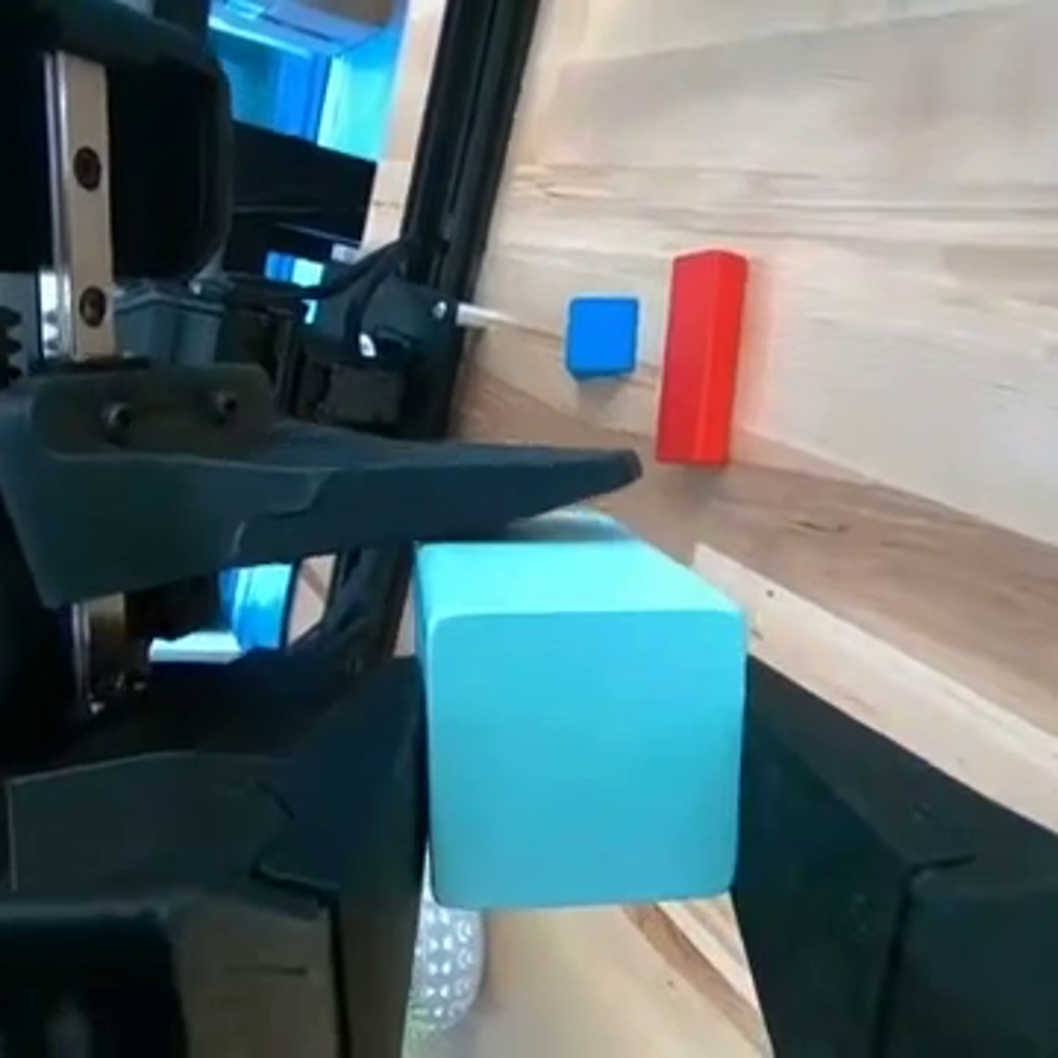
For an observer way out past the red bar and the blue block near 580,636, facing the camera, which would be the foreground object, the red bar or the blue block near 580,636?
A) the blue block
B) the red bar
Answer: B) the red bar
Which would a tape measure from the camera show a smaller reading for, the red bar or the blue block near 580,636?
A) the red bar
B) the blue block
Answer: B) the blue block
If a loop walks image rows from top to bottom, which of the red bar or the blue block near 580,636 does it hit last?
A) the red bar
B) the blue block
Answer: B) the blue block
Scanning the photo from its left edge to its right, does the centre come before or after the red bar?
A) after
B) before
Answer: B) before
